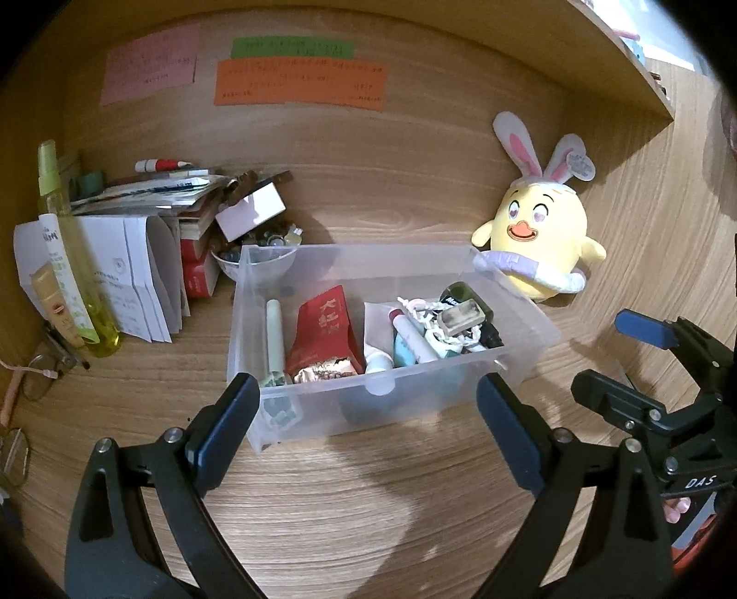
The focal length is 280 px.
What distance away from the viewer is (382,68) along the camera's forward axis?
0.872 ft

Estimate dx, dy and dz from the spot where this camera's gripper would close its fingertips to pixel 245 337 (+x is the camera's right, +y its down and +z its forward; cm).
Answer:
(-8.2, -0.8, 4.5)

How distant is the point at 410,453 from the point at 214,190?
30.9 cm

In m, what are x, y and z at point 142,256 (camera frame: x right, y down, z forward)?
(-0.183, -0.033, 0.174)

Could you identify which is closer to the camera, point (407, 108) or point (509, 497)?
point (509, 497)

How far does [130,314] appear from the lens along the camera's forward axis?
20.6cm

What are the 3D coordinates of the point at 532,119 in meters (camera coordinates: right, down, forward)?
(0.266, -0.290, 0.333)

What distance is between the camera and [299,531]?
130mm

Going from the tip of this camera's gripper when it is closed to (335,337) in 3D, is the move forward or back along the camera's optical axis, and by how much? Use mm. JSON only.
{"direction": "forward", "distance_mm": 91}

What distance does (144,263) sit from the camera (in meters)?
0.178

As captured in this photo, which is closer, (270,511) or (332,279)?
(270,511)

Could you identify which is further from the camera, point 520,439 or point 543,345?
point 543,345

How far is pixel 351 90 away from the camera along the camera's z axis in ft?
0.912

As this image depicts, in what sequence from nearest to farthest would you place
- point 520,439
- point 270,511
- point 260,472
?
point 520,439 → point 270,511 → point 260,472

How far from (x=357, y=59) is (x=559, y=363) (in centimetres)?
44.5

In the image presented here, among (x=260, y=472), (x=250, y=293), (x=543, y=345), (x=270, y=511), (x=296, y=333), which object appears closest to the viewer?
(x=270, y=511)

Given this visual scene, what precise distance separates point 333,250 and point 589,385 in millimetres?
239

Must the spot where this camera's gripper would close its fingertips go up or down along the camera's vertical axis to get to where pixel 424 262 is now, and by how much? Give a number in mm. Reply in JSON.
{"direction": "up", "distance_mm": 75}

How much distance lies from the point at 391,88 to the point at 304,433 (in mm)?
382

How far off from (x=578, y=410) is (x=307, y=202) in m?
0.415

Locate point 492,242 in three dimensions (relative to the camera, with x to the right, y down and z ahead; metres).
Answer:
(0.189, -0.085, 0.396)

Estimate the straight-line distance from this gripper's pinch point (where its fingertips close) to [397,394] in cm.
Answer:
5.6

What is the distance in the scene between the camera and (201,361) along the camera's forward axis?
0.744 feet

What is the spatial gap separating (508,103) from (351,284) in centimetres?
36.4

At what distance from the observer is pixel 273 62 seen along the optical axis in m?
0.232

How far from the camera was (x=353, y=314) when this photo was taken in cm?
31.2

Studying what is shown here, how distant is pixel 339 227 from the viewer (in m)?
0.388
